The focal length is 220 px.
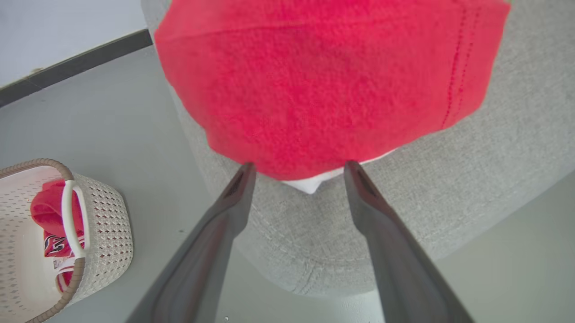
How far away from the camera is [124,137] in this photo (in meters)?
0.444

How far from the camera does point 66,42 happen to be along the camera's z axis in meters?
0.486

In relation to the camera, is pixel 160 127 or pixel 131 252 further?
pixel 160 127

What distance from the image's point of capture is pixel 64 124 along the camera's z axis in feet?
1.488

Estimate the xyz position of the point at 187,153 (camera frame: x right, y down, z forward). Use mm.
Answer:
(-201, -11, 437)

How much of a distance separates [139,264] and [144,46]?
0.460 m

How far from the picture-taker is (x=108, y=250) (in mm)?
313

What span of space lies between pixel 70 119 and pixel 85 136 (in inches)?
2.34

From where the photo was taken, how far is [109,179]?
16.91 inches

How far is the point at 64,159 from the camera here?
440 millimetres

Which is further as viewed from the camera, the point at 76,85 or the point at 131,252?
the point at 76,85

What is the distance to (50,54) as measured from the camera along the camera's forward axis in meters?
0.493

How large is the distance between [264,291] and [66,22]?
699mm

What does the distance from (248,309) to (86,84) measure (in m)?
0.576

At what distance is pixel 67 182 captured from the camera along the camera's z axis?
26.7 cm

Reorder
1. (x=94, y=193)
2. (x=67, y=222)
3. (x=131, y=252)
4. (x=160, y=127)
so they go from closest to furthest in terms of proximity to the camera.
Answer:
(x=67, y=222), (x=94, y=193), (x=131, y=252), (x=160, y=127)

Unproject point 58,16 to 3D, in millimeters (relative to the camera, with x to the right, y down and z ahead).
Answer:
(-491, -303, 437)
